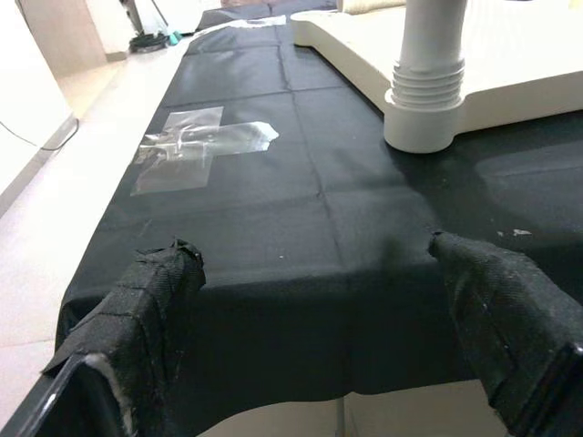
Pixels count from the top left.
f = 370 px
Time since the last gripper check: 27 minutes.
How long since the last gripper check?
It has been 27 minutes.
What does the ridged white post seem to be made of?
It looks like it is made of plastic.
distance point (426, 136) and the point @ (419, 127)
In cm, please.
0.9 cm
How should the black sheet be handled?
Gently, without snagging or tearing it.
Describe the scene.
A black sheet covers a surface, with clear tape stuck across it in places. A white cylindrical post with a ridged base and a pale slab are on the right. Two dark, wrapped gripper fingers reach in from the bottom corners.
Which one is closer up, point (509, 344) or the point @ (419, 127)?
Point (509, 344)
